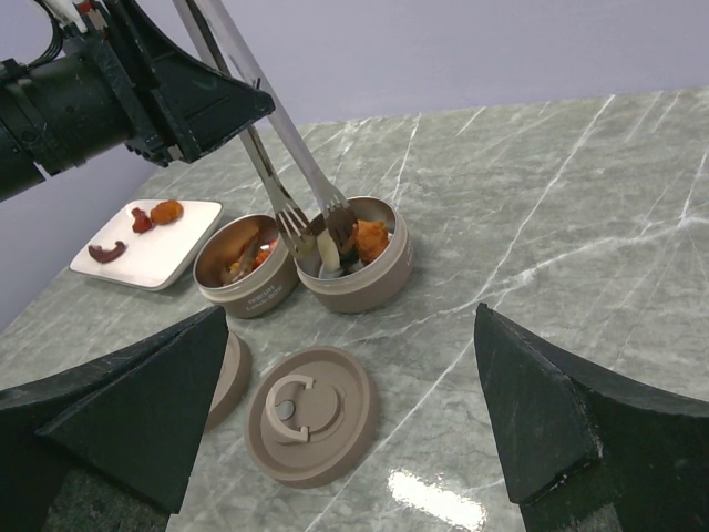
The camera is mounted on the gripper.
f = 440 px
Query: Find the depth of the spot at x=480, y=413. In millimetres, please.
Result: The depth of the spot at x=480, y=413 is 321 millimetres.
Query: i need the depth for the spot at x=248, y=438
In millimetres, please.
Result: The z-distance from the camera to the spot at x=248, y=438 is 363 millimetres.
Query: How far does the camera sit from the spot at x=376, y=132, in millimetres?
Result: From the viewpoint of this photo, the spot at x=376, y=132 is 634 millimetres away.
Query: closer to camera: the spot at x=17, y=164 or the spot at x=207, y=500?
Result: Looking at the spot at x=17, y=164 and the spot at x=207, y=500, what sits nearer the lens is the spot at x=17, y=164.
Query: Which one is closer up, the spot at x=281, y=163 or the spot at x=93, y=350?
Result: Comparing the spot at x=281, y=163 with the spot at x=93, y=350, the nearer to the camera is the spot at x=93, y=350.
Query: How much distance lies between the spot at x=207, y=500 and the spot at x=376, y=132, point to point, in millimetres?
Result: Straight-line distance, the spot at x=207, y=500 to the spot at x=376, y=132: 498 millimetres.
